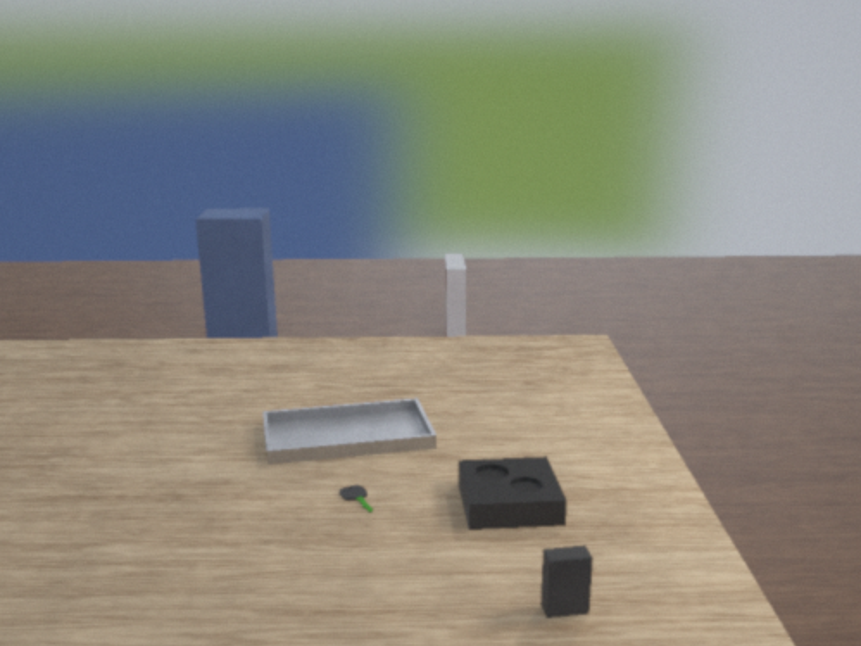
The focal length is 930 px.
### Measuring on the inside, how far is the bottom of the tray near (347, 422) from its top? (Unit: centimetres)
About 1.2 centimetres

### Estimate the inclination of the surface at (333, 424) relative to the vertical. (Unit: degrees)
About 88 deg

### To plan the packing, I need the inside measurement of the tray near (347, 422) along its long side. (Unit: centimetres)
About 17.4 centimetres

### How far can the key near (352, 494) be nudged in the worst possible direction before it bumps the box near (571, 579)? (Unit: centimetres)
About 20.7 centimetres

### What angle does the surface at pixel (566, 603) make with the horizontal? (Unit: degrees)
About 90 deg

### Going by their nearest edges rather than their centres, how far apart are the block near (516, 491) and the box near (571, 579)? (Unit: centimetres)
About 11.8 centimetres

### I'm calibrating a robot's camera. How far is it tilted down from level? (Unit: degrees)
About 18 deg

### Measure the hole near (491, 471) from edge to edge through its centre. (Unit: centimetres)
About 3.3 centimetres

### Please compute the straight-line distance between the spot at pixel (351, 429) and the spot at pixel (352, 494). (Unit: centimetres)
About 15.3 centimetres

